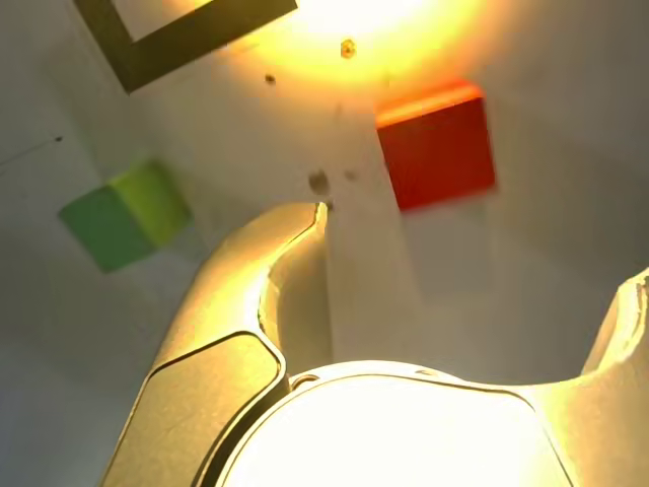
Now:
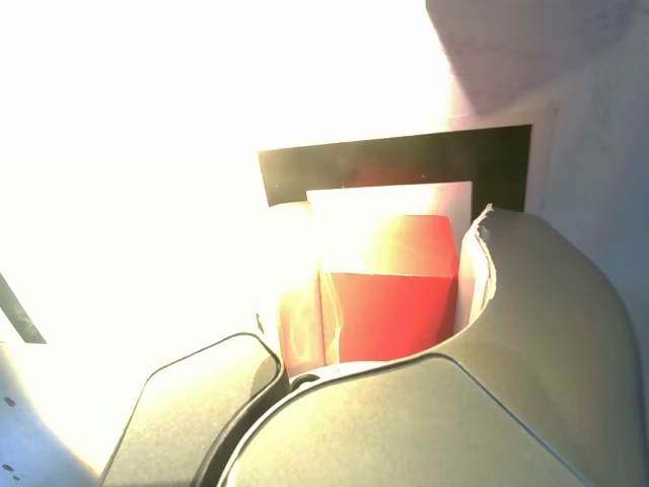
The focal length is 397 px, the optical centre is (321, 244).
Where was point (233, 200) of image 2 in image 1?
out of view
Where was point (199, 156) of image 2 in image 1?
out of view
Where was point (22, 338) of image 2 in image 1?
out of view
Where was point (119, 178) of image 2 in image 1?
out of view
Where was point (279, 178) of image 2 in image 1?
out of view
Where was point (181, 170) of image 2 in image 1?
out of view
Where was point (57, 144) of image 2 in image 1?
out of view
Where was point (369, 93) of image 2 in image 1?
out of view
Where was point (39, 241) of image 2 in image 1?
out of view
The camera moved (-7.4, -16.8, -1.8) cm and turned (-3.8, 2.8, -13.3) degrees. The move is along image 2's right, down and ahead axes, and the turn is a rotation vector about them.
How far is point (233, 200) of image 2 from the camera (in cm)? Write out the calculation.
Same point in image 1: out of view, so can't triangulate
Depth by eye ≈ 16.5 cm
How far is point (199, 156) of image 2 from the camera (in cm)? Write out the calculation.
Same point in image 1: out of view, so can't triangulate
Depth by eye ≈ 15.8 cm
